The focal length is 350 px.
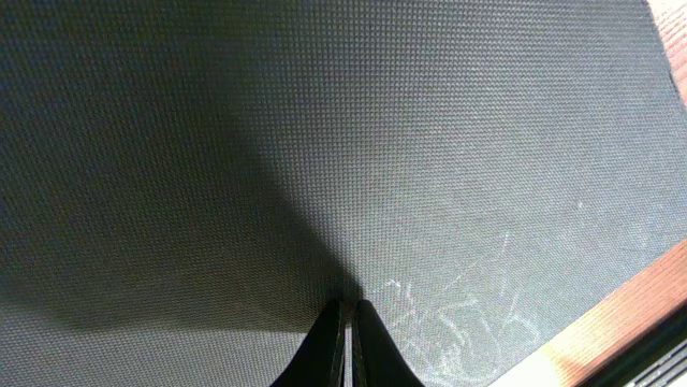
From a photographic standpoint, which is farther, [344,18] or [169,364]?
[169,364]

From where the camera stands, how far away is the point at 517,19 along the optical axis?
0.231ft

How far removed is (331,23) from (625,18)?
64mm

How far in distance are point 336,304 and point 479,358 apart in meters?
0.06

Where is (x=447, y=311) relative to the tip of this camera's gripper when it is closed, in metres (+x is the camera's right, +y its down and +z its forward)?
(0.031, 0.001, 0.008)

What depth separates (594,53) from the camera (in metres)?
0.08

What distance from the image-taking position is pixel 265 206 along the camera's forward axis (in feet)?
0.25

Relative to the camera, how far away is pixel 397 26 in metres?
0.07

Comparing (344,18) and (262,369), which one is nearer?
(344,18)

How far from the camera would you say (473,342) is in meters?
0.11

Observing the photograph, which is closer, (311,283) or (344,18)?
(344,18)

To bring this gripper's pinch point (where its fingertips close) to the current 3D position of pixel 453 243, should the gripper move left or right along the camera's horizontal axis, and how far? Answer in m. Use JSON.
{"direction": "right", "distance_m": 0.029}

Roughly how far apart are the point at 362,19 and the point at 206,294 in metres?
0.07

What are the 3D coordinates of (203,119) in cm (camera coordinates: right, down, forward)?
(-2.7, -1.4, 6.6)

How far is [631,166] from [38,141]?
0.14 m

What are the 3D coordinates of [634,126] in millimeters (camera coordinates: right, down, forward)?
(74, -17, 88)

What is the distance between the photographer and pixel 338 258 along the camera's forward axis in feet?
0.28

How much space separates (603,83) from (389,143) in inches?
2.08

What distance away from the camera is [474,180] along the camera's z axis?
84 mm

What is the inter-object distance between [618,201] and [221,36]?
11.2 cm

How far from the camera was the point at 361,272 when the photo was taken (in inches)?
3.51

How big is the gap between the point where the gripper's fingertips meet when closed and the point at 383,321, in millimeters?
12

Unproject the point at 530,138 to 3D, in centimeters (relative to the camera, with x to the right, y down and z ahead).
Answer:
(4.4, -1.3, 8.2)

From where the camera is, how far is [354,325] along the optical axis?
0.303 ft
